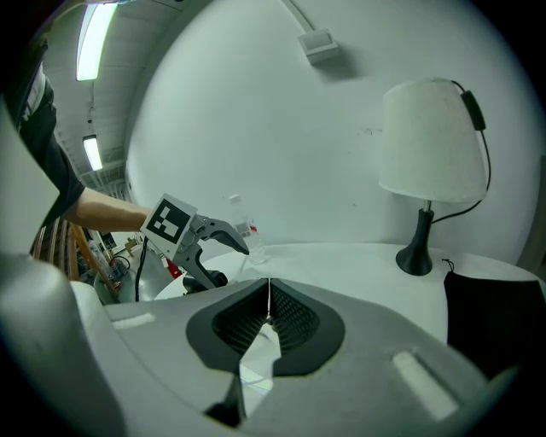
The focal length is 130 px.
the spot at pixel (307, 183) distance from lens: 36.0 centimetres
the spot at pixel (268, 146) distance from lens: 36.6 centimetres
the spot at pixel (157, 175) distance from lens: 83.4 centimetres
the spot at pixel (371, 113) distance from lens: 21.1 centimetres
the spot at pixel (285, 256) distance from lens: 40.3 centimetres
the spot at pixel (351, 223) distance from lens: 34.2 centimetres
